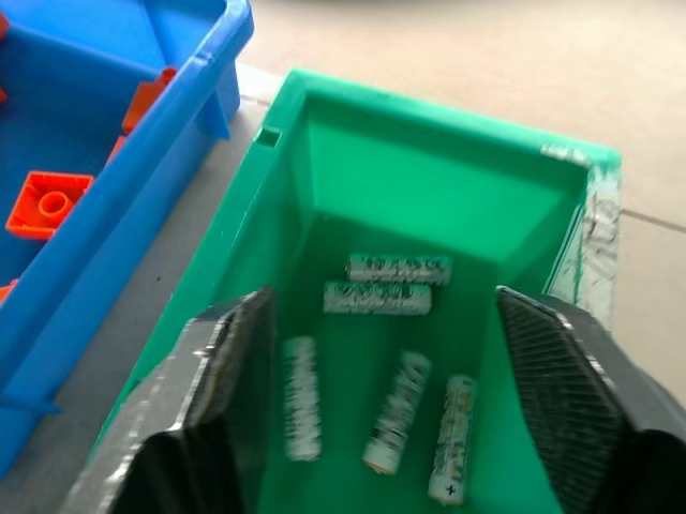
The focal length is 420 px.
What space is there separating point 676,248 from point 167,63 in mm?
286

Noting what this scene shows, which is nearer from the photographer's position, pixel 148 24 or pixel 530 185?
pixel 530 185

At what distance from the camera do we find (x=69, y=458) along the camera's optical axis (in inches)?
6.32

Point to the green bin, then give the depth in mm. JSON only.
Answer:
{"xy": [430, 170], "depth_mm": 166}

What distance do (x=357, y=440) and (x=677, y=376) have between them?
5.58 inches

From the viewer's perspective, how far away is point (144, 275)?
0.639 ft

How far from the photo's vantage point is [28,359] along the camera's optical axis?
14.4cm

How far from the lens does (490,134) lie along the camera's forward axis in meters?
0.14

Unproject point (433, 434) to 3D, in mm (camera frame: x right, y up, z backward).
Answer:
(40, -74, -176)

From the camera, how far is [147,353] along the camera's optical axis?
112mm

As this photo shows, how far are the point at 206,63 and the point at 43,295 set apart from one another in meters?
0.11

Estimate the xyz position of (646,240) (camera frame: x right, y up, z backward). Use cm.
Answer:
(15.6, 0.9, -21.0)

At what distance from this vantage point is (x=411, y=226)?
0.21m

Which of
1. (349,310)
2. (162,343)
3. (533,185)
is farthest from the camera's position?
(349,310)

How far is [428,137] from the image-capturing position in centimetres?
15.1

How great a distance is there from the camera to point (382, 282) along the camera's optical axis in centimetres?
19.5

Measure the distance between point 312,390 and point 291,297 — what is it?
0.04 metres

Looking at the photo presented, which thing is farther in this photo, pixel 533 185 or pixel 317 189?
pixel 317 189
